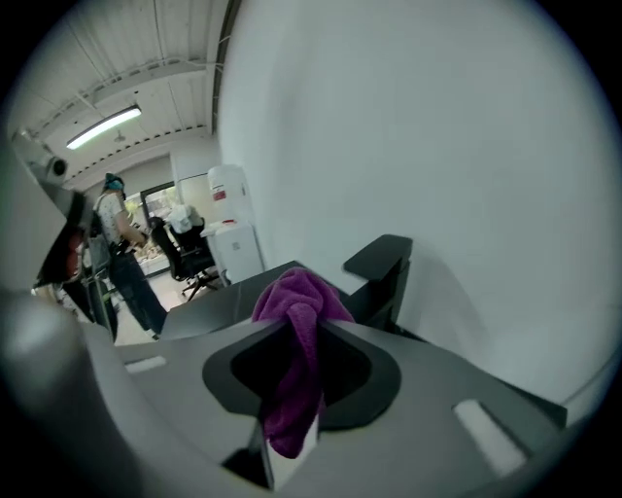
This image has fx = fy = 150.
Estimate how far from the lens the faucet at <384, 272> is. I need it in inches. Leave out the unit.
5
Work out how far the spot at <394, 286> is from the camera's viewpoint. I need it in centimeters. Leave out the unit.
16
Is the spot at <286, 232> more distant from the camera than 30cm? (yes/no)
Yes
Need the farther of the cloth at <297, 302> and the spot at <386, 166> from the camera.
spot at <386, 166>
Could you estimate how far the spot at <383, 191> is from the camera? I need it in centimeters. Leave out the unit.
22
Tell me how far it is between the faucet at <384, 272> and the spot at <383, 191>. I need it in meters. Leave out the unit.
0.15
